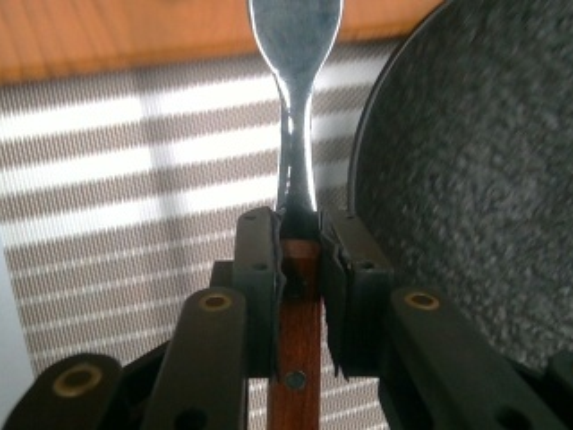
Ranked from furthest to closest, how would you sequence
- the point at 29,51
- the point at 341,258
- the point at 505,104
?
1. the point at 505,104
2. the point at 29,51
3. the point at 341,258

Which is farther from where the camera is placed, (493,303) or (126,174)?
(493,303)

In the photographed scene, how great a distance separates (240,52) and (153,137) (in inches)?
2.15

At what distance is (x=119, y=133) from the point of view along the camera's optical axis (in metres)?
0.17

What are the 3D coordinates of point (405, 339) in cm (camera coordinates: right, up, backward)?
(1.9, -2.0, -6.5)

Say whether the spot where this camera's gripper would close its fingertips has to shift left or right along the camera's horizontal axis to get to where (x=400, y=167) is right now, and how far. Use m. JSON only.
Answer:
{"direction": "right", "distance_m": 0.050}

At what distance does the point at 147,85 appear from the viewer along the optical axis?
0.17 metres

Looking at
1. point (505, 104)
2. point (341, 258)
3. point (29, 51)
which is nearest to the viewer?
point (341, 258)

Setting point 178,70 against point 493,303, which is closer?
point 178,70

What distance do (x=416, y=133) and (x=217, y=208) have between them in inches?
3.83

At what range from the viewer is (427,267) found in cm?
19.1

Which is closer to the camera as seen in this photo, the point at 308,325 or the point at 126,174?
the point at 308,325

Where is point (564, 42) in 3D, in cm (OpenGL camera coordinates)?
(13.1, 8.2, -19.1)

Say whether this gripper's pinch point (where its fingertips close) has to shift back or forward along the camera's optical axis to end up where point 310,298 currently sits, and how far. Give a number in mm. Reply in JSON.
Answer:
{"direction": "back", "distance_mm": 19}

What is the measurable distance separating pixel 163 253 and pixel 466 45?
0.544 feet

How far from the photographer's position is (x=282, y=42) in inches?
3.77

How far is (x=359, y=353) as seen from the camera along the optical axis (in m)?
0.08

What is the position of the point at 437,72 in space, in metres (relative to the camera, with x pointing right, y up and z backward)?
(0.067, 0.064, -0.178)

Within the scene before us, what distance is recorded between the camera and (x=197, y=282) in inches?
7.13

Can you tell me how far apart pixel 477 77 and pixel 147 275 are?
178 millimetres

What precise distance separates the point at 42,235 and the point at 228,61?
113mm

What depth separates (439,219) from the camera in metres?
0.19

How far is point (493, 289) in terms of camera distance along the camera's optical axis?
0.20m

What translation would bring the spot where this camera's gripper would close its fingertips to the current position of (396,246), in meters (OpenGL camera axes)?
(0.049, -0.008, -0.071)

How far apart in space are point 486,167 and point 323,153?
80mm

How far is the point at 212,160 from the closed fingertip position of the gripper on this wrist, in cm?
8.0

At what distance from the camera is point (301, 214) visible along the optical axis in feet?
0.34
